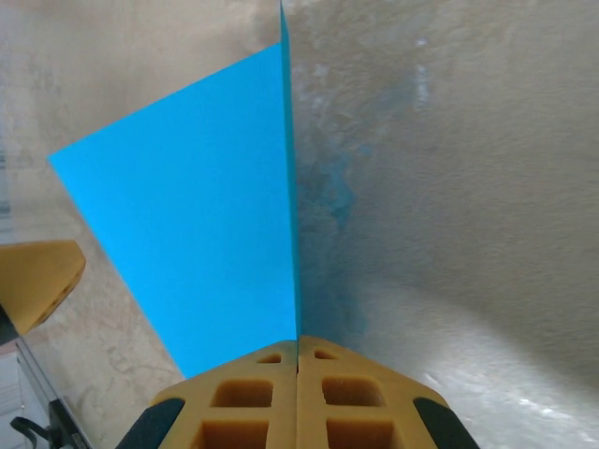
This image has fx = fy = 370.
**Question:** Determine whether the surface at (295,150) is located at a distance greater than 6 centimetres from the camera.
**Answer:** yes

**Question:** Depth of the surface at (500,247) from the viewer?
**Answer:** 3.7 inches or so.

